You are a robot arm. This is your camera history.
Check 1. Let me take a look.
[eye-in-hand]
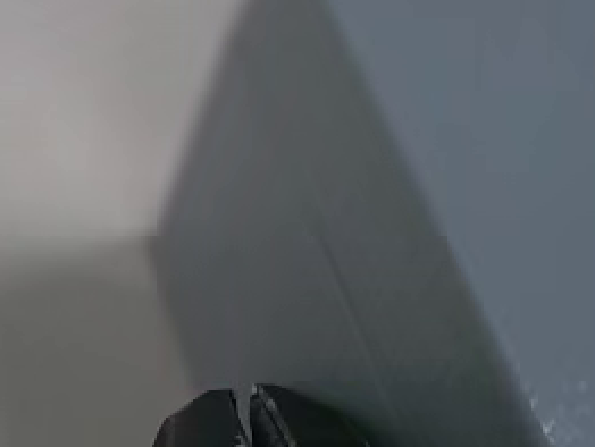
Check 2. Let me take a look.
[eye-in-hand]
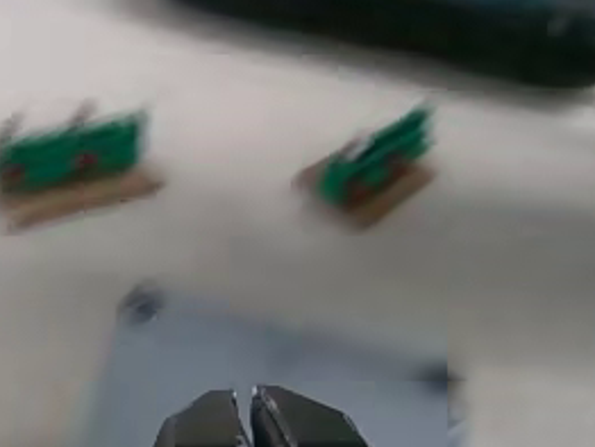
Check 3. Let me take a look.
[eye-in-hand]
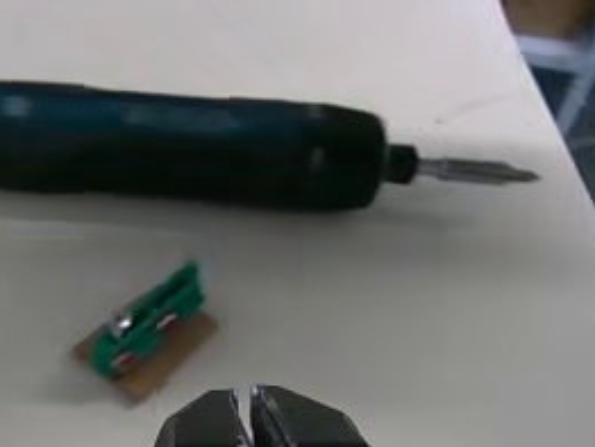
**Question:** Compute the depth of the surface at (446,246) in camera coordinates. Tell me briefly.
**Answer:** 34.9 centimeters or so.

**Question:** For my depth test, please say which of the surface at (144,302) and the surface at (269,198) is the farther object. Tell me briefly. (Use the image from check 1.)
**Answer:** It's the surface at (144,302).

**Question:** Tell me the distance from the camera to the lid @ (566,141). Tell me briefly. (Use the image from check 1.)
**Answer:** Around 9.1 centimeters.

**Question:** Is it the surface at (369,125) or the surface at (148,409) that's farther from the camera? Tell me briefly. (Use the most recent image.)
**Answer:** The surface at (369,125) is further away.

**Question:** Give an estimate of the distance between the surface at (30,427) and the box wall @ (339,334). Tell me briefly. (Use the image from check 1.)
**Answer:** They're about 4.5 centimeters apart.

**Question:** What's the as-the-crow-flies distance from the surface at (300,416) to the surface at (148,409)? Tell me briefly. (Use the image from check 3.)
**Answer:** 18.4 centimeters

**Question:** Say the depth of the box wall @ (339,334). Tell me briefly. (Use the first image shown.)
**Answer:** About 8.8 centimeters.

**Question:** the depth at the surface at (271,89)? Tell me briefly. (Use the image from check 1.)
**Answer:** The camera is 10.0 centimeters from the surface at (271,89).

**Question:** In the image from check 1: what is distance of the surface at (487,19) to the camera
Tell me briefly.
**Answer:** Estimated at 9.8 centimeters.

